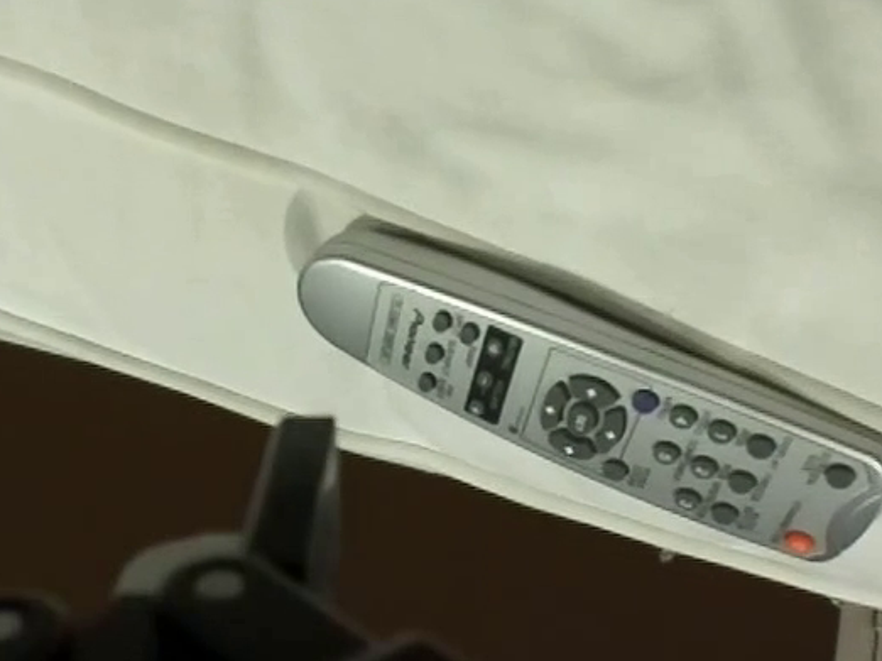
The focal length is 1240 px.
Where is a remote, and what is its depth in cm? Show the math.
Pixel: (671, 428)
Opposite edges: (306, 267), (873, 516)
Apparent span = √((873 - 306)² + (516 - 267)²) = 619 px
Real span ≈ 16.5 cm
Depth = focal length · real span / apparent span = 1240 · 16.5 / 619 = 33.1 cm
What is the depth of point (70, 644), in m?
0.111
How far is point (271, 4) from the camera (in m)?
0.333
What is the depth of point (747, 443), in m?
0.318
